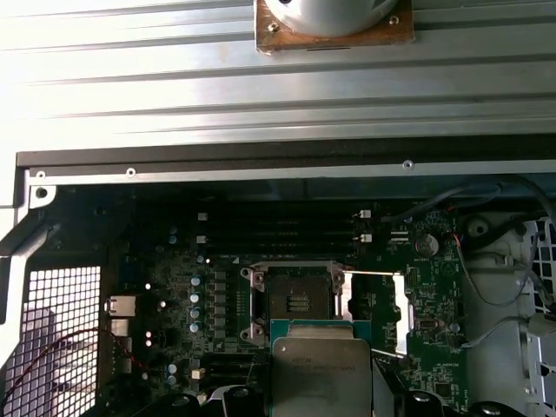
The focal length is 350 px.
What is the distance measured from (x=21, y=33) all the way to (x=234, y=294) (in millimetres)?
371

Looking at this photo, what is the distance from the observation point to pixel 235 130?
34.6 cm

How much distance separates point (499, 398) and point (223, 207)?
11.65 inches

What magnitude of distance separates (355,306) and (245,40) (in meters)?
0.284

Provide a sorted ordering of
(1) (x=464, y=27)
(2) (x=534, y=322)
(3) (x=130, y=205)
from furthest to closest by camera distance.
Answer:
(1) (x=464, y=27), (3) (x=130, y=205), (2) (x=534, y=322)

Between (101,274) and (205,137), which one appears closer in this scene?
(101,274)

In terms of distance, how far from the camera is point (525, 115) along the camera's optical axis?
32.1cm

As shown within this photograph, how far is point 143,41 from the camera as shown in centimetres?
36.4

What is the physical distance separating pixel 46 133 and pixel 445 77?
412mm

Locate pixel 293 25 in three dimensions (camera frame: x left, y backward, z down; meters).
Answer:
(-0.015, -0.341, -0.185)

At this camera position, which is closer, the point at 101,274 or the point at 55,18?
the point at 101,274

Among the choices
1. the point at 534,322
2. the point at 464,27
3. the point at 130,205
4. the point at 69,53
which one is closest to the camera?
the point at 534,322

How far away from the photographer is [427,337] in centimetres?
29.3

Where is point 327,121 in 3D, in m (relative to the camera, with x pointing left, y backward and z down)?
(-0.048, -0.339, -0.089)

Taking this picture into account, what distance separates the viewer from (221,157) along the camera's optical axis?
0.171m

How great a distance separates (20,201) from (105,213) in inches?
2.81

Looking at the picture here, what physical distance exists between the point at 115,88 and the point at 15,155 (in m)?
0.207

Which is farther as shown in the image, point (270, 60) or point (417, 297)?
point (270, 60)

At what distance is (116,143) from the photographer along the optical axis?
1.165 ft

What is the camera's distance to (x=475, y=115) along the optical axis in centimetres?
32.6

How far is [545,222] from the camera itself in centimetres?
28.3

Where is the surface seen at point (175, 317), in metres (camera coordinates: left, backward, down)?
(0.094, -0.314, 0.096)

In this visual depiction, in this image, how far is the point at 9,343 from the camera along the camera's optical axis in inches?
7.33
